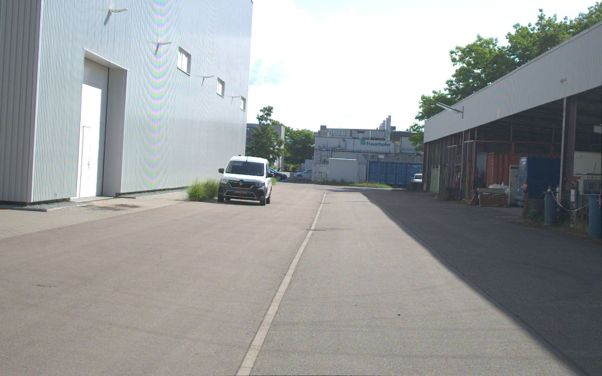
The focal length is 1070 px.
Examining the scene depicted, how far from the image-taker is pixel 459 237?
2513 centimetres

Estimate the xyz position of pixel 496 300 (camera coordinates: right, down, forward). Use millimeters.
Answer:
(2372, 1392, 12903)

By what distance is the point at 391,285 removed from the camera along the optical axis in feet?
47.5

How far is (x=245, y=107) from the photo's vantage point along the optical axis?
7762 cm

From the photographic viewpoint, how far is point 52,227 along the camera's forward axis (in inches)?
821

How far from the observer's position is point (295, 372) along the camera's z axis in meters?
8.39

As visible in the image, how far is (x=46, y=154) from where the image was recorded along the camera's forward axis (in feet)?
87.3

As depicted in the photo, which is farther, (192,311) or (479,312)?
(479,312)

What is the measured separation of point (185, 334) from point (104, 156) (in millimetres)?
26784

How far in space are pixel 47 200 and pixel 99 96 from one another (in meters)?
8.43

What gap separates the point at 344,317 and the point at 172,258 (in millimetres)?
5652

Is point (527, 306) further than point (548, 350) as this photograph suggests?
Yes

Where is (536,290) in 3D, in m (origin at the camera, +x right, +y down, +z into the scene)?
(3.15, 1.39, 14.21)

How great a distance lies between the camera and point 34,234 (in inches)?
739

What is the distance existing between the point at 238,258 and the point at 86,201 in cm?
1433

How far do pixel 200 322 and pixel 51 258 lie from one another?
5287 mm

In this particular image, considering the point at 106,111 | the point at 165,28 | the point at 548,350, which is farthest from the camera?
the point at 165,28

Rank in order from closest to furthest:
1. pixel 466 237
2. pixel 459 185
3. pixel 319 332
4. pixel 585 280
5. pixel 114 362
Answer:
1. pixel 114 362
2. pixel 319 332
3. pixel 585 280
4. pixel 466 237
5. pixel 459 185

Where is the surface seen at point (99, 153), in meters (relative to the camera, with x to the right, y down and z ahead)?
(-6.51, -1.01, 35.04)

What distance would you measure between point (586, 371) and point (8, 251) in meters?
9.73

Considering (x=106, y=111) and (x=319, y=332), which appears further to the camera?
(x=106, y=111)

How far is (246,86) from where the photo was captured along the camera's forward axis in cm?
7753

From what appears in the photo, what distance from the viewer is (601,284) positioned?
1524cm
